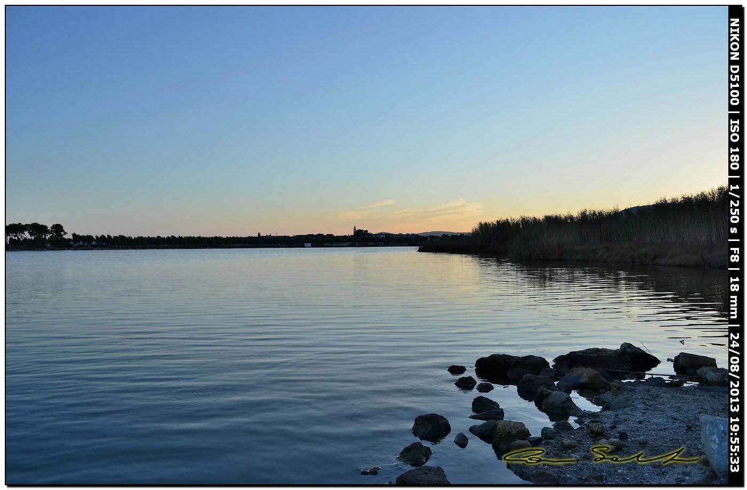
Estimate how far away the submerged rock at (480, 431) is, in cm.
744.5
